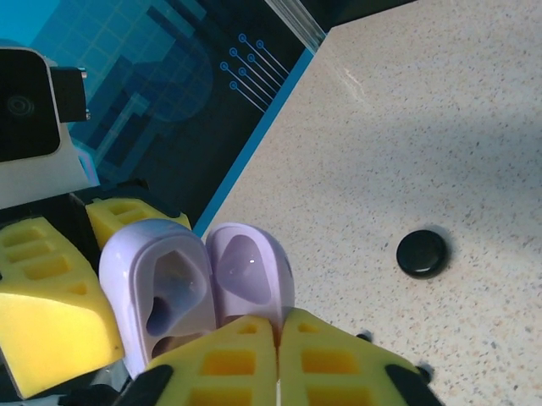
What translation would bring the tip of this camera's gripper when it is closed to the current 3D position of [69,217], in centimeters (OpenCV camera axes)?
(-8.9, -3.0, 5.0)

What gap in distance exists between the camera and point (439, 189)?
351mm

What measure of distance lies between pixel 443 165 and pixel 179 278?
35.6cm

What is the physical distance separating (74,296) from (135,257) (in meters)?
0.026

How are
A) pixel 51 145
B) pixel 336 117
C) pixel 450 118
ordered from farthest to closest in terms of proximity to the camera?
pixel 336 117
pixel 450 118
pixel 51 145

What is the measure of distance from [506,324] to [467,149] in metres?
0.182

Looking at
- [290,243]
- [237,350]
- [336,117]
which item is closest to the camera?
[237,350]

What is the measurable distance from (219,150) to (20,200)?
0.621m

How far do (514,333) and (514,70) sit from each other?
279 millimetres

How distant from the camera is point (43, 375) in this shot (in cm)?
8.8

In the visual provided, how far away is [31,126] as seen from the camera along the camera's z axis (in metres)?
0.128

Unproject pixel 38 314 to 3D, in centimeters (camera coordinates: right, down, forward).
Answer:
(-5.9, 2.7, 8.3)

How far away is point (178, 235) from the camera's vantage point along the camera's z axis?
7.7 centimetres

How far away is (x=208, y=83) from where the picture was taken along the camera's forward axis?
0.695m

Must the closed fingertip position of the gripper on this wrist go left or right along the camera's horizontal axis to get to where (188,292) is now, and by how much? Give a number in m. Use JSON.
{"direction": "left", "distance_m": 0.023}

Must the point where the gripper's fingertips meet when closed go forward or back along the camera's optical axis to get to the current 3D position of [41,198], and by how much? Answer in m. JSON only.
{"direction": "forward", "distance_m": 0.046}

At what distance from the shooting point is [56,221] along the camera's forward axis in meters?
0.139

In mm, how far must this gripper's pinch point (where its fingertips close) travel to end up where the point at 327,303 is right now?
305

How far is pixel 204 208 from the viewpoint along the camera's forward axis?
75.7 centimetres

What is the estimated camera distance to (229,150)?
0.755m

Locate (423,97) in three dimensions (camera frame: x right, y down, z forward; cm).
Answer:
(19.9, -14.3, 43.1)

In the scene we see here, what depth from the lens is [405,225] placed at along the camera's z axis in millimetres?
360

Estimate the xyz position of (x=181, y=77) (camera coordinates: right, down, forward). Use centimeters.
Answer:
(-18.2, -26.0, 66.4)

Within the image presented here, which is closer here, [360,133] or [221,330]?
[221,330]

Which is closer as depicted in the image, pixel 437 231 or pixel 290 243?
pixel 437 231

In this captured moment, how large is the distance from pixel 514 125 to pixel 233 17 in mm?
577

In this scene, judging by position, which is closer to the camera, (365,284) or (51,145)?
(51,145)
